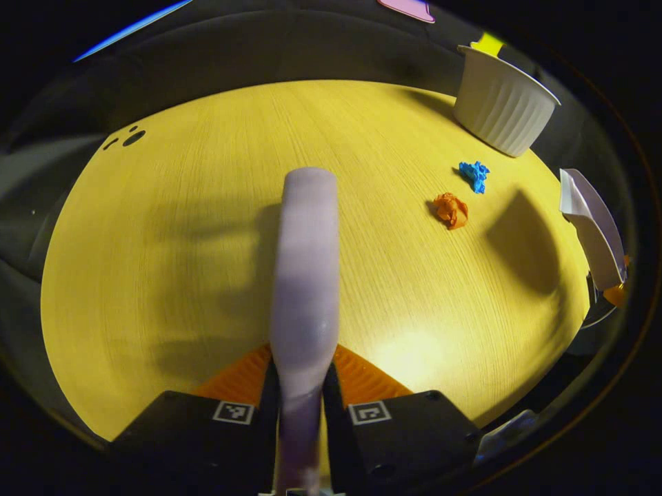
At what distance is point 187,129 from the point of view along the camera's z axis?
21.0cm

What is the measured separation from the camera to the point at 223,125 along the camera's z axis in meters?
0.216

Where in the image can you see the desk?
(187,227)

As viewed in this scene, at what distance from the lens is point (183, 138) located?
0.202 metres

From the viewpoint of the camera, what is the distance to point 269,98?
256 mm

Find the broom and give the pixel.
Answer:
(305,269)

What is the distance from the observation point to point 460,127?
28.7cm

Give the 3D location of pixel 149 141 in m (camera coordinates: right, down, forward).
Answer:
(-0.247, -0.179, 0.198)

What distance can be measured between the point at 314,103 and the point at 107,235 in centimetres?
32.5

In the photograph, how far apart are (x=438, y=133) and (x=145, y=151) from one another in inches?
16.28

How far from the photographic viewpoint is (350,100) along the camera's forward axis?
10.68 inches

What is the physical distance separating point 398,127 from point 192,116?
11.78 inches

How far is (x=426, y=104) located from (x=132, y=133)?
0.538 meters

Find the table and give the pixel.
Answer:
[166, 275]

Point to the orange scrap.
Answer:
[451, 209]

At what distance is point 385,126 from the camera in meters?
0.243

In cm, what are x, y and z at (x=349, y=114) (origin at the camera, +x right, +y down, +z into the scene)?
(3.3, -20.3, 24.7)

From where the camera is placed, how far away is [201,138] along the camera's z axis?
202mm
